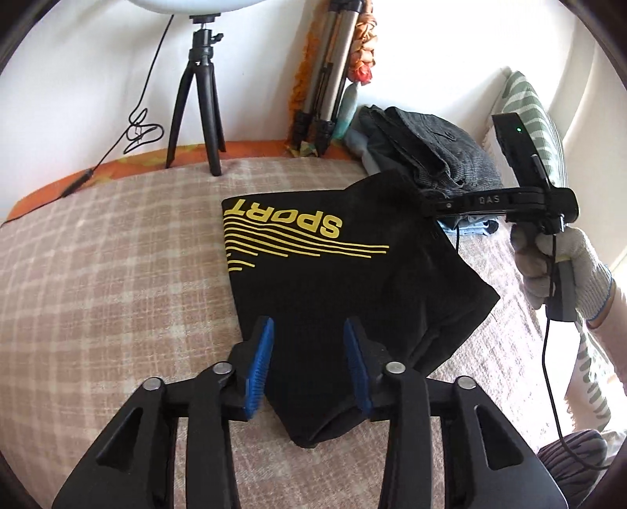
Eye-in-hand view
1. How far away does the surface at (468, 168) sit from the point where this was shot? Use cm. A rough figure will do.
about 28 centimetres
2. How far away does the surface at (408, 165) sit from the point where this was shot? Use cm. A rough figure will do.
about 31 centimetres
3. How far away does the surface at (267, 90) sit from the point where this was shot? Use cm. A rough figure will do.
about 33 centimetres
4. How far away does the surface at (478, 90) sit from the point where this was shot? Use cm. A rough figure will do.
about 40 centimetres
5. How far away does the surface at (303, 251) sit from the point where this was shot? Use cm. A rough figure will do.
about 22 centimetres
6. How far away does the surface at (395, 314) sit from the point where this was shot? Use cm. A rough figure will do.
about 19 centimetres
